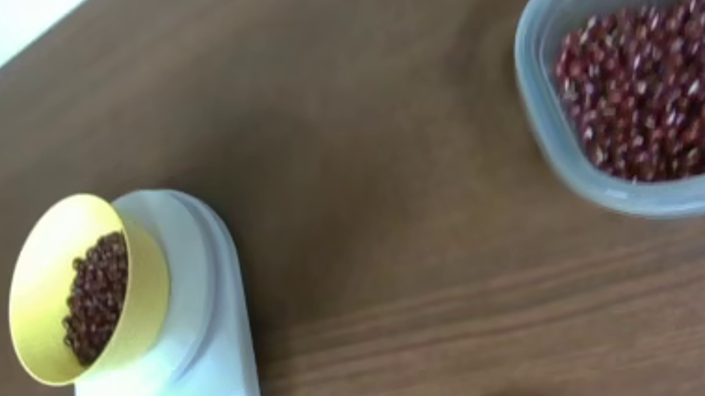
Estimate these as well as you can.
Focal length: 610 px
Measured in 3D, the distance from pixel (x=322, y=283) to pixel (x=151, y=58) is 10.6 inches.
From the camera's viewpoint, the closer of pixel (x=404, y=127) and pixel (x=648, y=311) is pixel (x=648, y=311).
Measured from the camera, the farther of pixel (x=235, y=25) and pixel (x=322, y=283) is pixel (x=235, y=25).
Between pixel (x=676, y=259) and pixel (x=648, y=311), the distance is 1.0 inches.
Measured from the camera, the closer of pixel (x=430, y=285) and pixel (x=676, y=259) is pixel (x=676, y=259).
